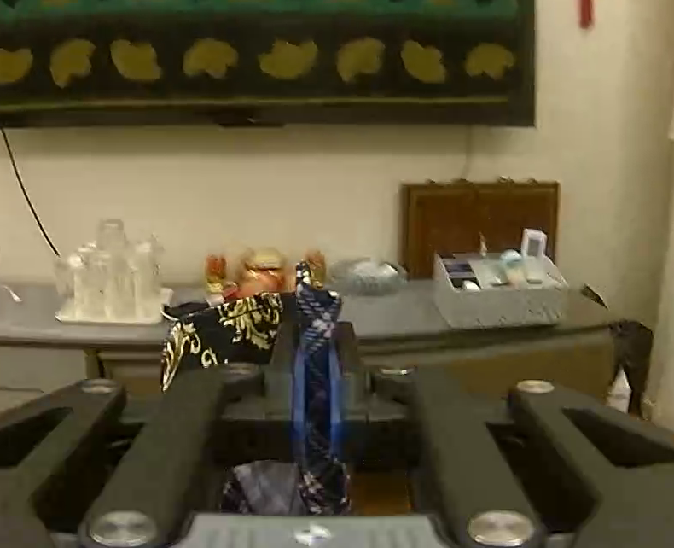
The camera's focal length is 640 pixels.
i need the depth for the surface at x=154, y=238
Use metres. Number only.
1.53
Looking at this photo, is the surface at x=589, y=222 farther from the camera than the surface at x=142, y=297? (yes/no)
Yes
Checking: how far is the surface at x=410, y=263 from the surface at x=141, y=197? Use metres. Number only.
0.70
